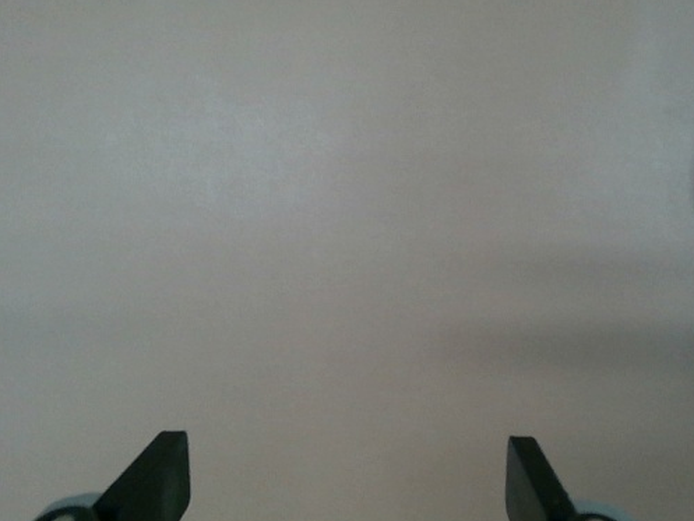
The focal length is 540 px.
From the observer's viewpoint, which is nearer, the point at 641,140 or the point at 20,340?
the point at 641,140

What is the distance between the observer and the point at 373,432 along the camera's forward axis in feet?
2.039

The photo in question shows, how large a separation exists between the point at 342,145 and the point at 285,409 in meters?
0.306

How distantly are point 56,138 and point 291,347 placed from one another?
35.1cm

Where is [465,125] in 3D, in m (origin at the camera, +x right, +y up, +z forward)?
(0.128, 0.145, 0.572)

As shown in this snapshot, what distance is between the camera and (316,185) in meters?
0.597

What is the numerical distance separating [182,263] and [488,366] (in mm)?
363

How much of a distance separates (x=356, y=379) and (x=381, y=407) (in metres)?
0.043

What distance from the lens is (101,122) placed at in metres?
0.615

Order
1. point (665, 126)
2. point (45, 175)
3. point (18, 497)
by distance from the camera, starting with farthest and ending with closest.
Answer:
point (18, 497), point (45, 175), point (665, 126)

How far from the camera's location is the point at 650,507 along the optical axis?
0.597 meters

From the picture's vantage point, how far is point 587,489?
0.602m

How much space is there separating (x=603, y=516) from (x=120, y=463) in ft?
2.192

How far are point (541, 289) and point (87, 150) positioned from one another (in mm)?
528

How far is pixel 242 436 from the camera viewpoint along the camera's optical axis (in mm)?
639

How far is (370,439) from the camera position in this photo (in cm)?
62.3

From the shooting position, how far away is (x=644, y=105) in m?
0.549

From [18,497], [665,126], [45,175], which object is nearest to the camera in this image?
[665,126]

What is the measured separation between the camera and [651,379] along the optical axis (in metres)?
0.581

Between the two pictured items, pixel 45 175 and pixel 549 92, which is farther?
pixel 45 175

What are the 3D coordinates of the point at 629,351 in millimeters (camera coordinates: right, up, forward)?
(314, -101, 580)

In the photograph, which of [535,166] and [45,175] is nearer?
[535,166]

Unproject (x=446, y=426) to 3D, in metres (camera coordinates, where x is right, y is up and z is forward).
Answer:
(0.114, -0.190, 0.612)
